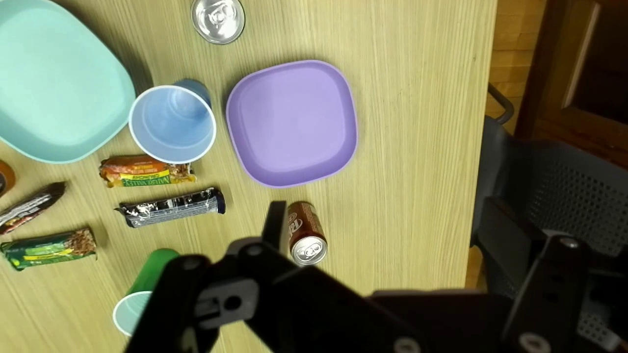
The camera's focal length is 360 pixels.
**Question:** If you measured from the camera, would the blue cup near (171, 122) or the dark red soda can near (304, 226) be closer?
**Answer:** the blue cup

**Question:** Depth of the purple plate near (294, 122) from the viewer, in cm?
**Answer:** 54.6cm

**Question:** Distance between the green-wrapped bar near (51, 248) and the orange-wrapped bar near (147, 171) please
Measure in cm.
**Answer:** 19.8cm

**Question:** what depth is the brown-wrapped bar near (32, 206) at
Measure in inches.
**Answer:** 19.9in

